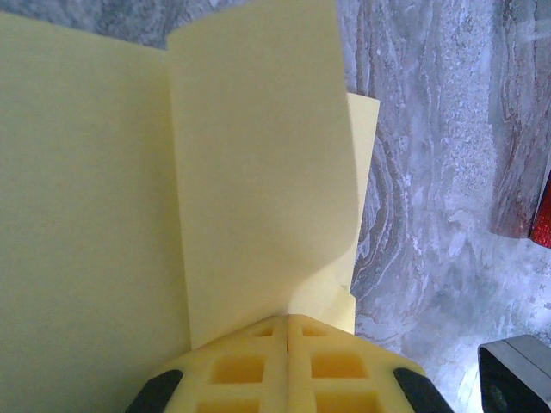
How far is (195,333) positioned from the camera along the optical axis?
0.240ft

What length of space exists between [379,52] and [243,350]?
3.39 inches

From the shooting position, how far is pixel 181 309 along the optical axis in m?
0.070

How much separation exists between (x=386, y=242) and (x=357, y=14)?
0.077 meters

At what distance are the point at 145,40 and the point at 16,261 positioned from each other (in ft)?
0.125

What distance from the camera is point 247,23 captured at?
0.205 feet

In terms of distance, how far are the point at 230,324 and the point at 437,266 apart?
13.2 centimetres

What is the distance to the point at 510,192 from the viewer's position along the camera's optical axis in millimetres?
242

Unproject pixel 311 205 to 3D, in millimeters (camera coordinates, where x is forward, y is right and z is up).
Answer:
(83, 8, 0)

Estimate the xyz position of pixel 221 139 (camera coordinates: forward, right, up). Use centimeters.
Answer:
(6.3, -1.1, 1.3)

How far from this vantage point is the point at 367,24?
3.50 inches

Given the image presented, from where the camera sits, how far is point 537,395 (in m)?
0.120

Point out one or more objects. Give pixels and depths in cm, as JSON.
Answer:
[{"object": "paper", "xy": [258, 172], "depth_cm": 7.0}]

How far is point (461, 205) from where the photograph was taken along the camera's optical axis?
175 mm

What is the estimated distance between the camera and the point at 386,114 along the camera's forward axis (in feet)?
0.345

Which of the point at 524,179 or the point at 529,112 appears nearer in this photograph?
the point at 529,112

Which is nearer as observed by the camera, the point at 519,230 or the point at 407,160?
the point at 407,160

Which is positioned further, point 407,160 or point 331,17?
point 407,160
